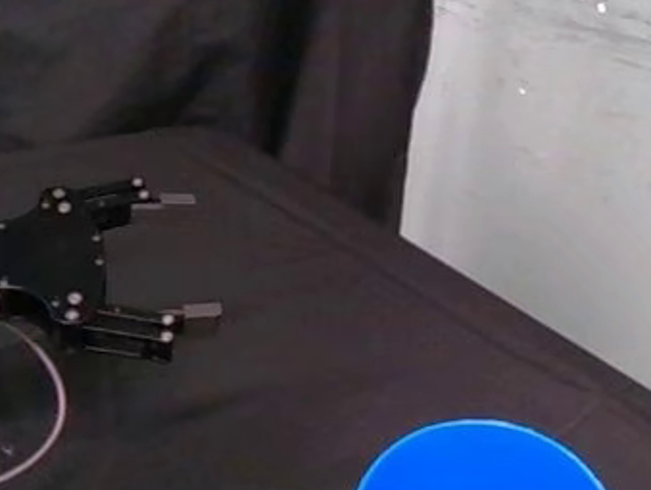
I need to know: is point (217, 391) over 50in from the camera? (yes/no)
No.
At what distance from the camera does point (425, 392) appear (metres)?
0.488m.
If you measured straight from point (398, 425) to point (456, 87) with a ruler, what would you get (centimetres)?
59.7cm.
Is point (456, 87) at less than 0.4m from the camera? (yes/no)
No.
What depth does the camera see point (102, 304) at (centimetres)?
37.2cm.
